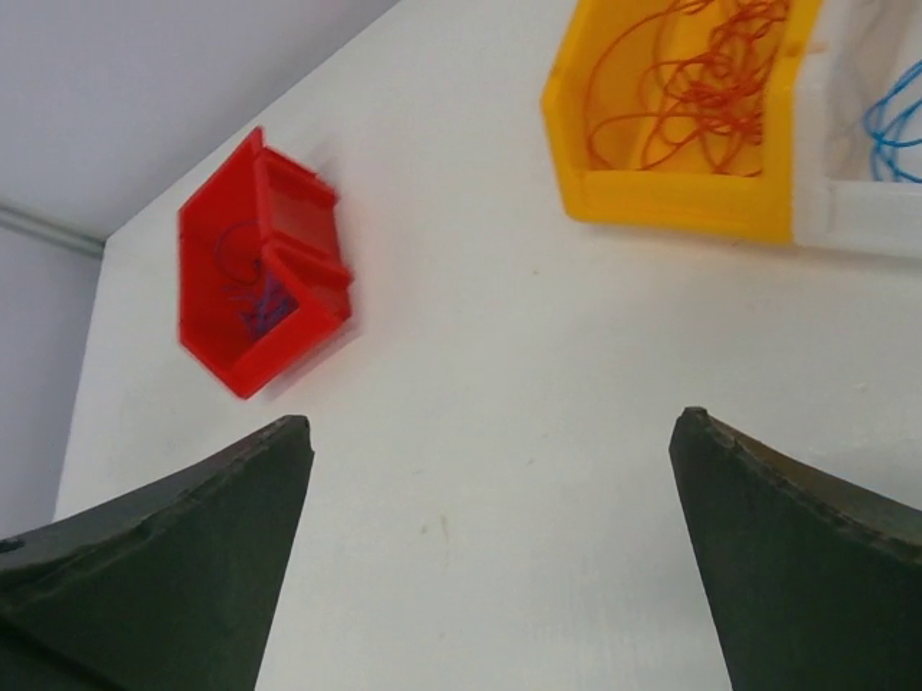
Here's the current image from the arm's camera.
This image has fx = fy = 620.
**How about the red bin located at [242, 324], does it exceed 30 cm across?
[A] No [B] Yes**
A

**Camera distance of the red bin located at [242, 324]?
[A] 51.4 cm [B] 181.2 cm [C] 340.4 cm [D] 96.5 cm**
A

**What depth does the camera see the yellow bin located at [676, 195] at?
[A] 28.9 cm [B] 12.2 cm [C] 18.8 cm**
A

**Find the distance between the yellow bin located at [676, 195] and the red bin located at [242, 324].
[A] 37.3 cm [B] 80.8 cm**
A

